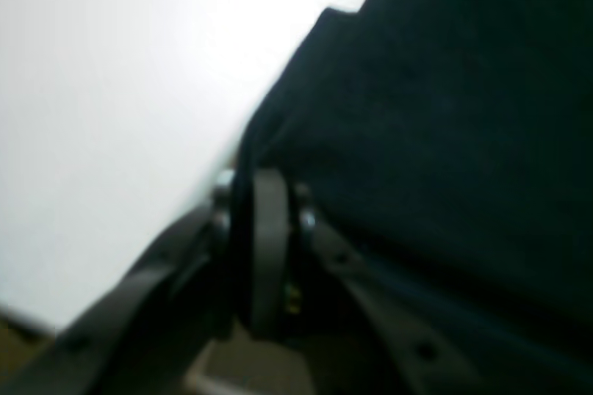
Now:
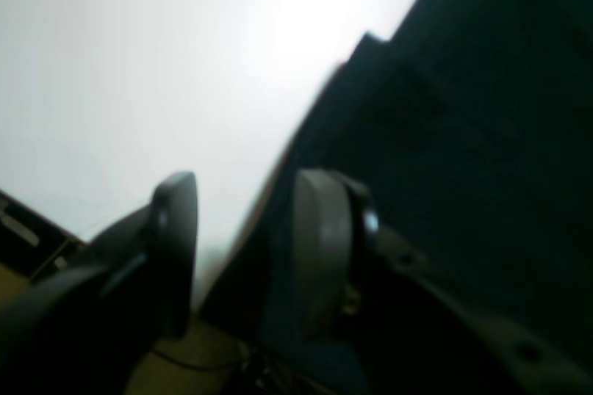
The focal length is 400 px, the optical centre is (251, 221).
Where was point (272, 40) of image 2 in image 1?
[186, 71]
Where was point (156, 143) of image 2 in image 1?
[73, 186]
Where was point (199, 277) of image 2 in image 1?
hidden
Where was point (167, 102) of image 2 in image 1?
[82, 143]
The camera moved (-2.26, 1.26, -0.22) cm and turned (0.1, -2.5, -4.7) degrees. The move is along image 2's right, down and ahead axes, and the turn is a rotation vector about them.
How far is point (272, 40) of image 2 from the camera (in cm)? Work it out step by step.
Match in image 1: (186, 71)
Lens distortion: small
With the camera's turn undone = (186, 71) rotated by (-0.1, 2.5, 4.7) degrees = (216, 69)
Parallax in x = 216 - 272 = -56 px
Pixels from centre = 216 - 251 = -35 px
Depth = (focal length * move right - pixels from centre * move ahead) / parallax = (400 * (-2.26) - (-35) * (-0.22)) / (-56) = (-904 - 7.7) / (-56) = -911.7 / (-56) = 16.3 cm
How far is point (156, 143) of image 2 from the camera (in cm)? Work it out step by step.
Match in image 1: (73, 186)
Lens distortion: small
With the camera's turn undone = (73, 186) rotated by (-0.1, 2.5, 4.7) degrees = (97, 174)
Parallax in x = 97 - 156 = -59 px
Pixels from centre = 97 - 251 = -154 px
Depth = (focal length * move right - pixels from centre * move ahead) / parallax = (400 * (-2.26) - (-154) * (-0.22)) / (-59) = (-904 - 33.88) / (-59) = -937.88 / (-59) = 15.9 cm
